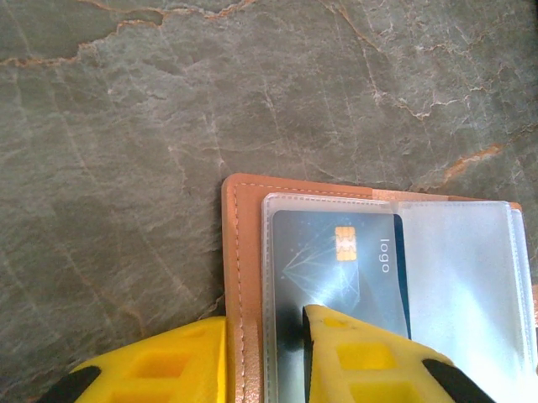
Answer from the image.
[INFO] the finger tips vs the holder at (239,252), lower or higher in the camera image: lower
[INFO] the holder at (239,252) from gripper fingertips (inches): 0.9
